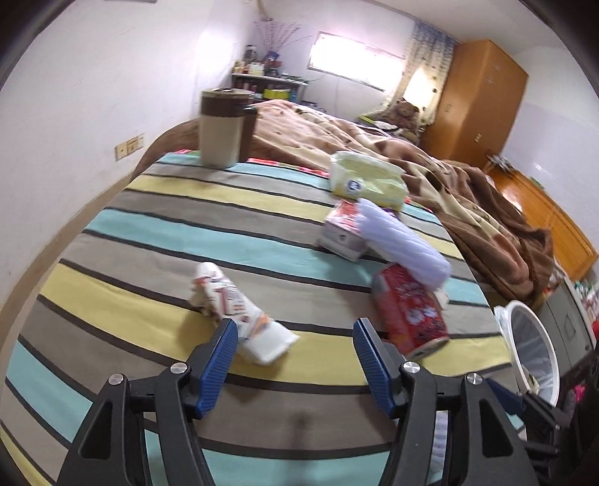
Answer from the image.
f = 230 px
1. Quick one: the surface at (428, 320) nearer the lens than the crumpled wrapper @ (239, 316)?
no
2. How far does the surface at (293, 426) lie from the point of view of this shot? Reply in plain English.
Somewhere near 12.6cm.
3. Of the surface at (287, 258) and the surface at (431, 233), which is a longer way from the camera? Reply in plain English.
The surface at (431, 233) is further away.
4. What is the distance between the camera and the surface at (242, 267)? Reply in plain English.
The surface at (242, 267) sits about 21.4cm away.
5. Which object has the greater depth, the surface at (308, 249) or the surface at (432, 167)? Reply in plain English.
That would be the surface at (432, 167).
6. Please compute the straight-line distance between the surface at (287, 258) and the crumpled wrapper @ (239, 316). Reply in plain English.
approx 11.3cm
